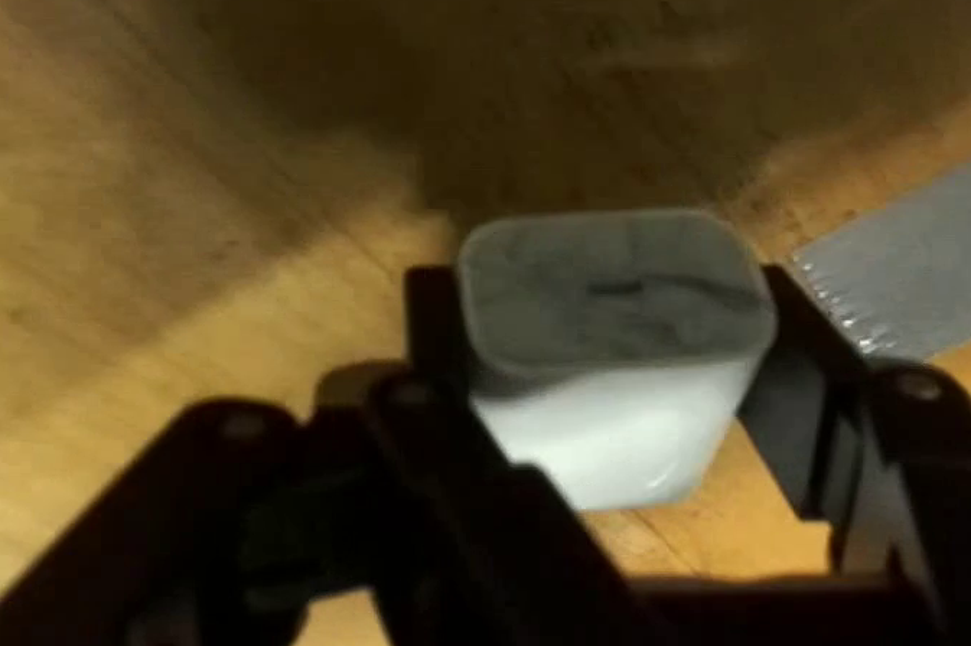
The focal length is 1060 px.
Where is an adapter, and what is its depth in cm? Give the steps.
Location: (603, 405)
Edges: (469, 371), (769, 346)
Span in pixels = √((769 − 469)² + (371 − 346)²) = 301 px
Physical span ≈ 4.0 cm
Depth = focal length × physical span ÷ span in pixels = 1060 × 4.0 ÷ 301 = 14.1 cm
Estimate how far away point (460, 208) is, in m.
0.192
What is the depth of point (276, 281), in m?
0.202
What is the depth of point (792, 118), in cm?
18.2
